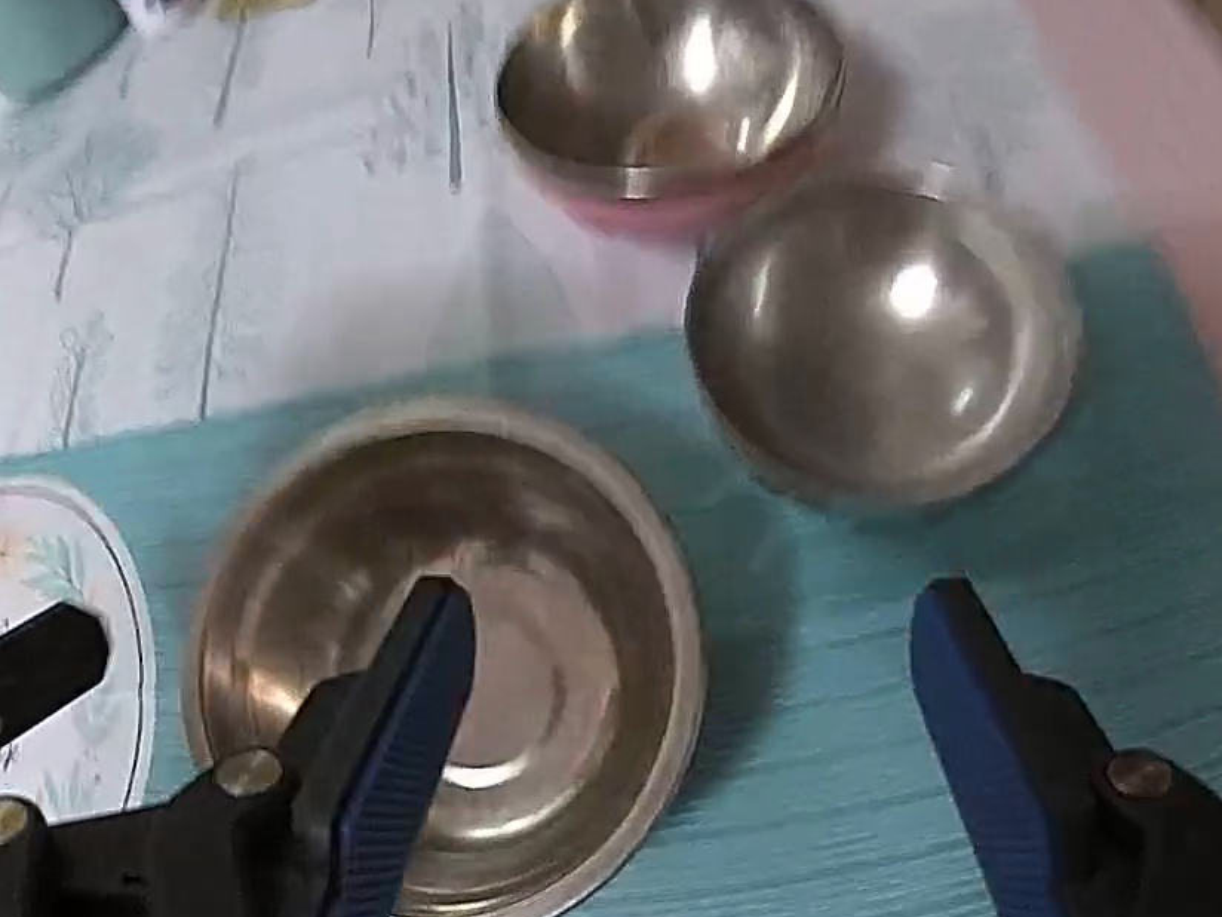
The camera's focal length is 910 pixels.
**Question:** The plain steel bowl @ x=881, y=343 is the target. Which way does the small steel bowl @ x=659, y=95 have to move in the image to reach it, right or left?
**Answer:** right

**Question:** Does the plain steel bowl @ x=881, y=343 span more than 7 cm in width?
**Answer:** yes

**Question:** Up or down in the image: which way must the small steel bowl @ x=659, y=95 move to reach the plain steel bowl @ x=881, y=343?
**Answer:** down

